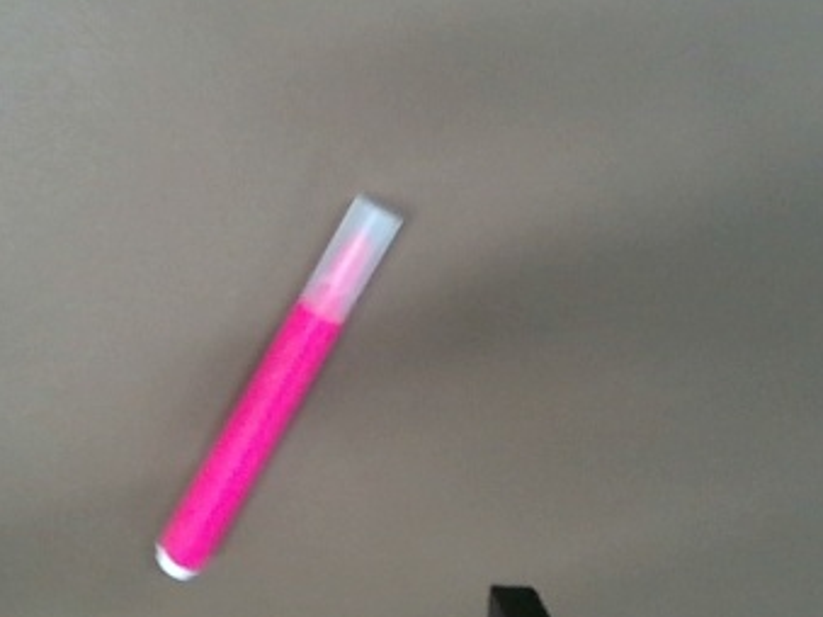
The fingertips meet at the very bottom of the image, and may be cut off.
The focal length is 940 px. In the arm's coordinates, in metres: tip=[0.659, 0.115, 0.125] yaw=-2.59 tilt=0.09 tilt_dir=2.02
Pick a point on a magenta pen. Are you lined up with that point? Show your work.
Magenta pen: at (299, 348)
Where the gripper would land: (256, 376)
Offset right in the image ≈ 0.014 m
Offset up in the image ≈ 0.009 m
Image right, in the arm's axes = (cos(yaw), sin(yaw)) = (cos(-2.59), sin(-2.59)) = (-0.852, -0.524)
Image up, in the arm's axes = (-sin(yaw), cos(yaw)) = (0.524, -0.852)
Move = offset right · image right + offset up · image up = 0.014 · (-0.852, -0.524) + 0.009 · (0.524, -0.852) = (-0.007, -0.015) m
Goal = tip + move = (0.659, 0.115) + (-0.007, -0.015) = (0.652, 0.100) m
Distance to move = √((-0.007)² + (-0.015)²) = 0.017 m
Lined up (within 0.02 m)? 0.017 < 0.02, so yes
